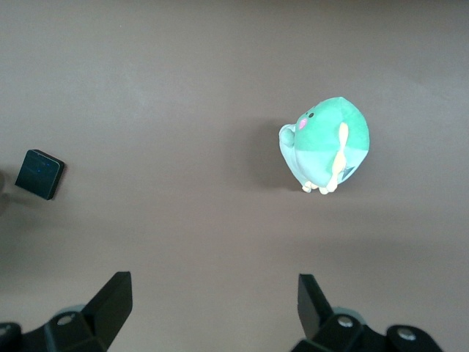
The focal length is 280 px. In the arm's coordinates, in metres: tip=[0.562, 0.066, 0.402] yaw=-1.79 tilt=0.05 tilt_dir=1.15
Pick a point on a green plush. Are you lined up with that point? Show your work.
Green plush: at (325, 147)
Where the gripper would land: (238, 185)
Gap right in the image ≈ 0.123 m
Gap up in the image ≈ 0.074 m
Image right, in the arm's axes = (cos(yaw), sin(yaw)) = (cos(-1.79), sin(-1.79)) = (-0.217, -0.976)
Image up, in the arm's axes = (-sin(yaw), cos(yaw)) = (0.976, -0.217)
Move = gap right × image right + gap up × image up = 0.123 × (-0.217, -0.976) + 0.074 × (0.976, -0.217) = (0.046, -0.136) m
New position = tip + move = (0.562, 0.066) + (0.046, -0.136) = (0.608, -0.070) m
Distance to move = √(0.046² + (-0.136)²) = 0.144 m
Lined up (within 0.02 m)? 0.144 ≥ 0.02, so no
